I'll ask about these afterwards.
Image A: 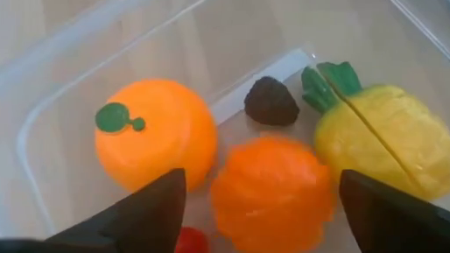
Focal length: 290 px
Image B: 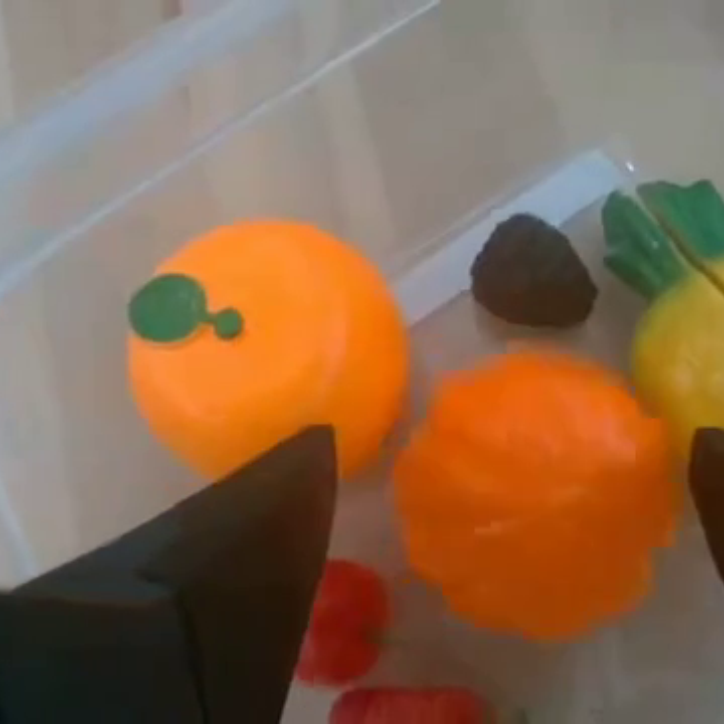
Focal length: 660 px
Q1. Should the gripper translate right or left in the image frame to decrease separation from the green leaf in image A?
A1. left

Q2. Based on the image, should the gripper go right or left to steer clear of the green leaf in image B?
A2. right

